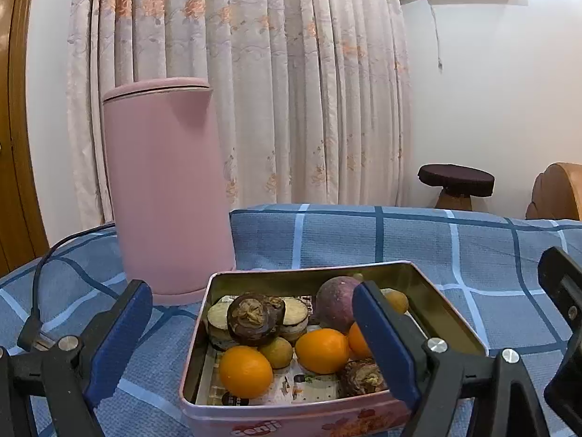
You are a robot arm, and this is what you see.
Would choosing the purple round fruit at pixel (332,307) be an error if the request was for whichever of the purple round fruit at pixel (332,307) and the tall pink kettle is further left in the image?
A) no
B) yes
B
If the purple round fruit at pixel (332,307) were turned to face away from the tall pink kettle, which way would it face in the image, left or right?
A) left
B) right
B
